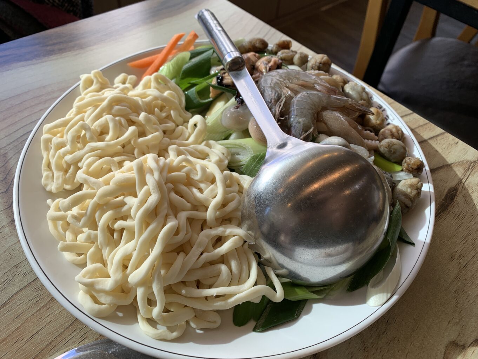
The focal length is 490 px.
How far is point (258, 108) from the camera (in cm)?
38.3
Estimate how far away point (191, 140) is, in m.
0.419
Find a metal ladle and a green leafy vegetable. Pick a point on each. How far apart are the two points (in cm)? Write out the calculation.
Metal ladle: pixel (305, 193), depth ≈ 32.1 cm
Green leafy vegetable: pixel (379, 253), depth ≈ 34.4 cm
Offset in the image plane ≈ 7.0 cm
Depth offset = 34.4 − 32.1 = 2.3 cm
Distance = √(offset in the image plane² + depth offset²) = √(7.0² + 2.3²) = 7.4 cm
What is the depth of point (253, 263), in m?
0.350
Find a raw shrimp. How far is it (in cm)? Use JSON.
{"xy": [301, 100], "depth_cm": 40.1}
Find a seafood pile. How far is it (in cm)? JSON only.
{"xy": [323, 112], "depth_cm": 41.0}
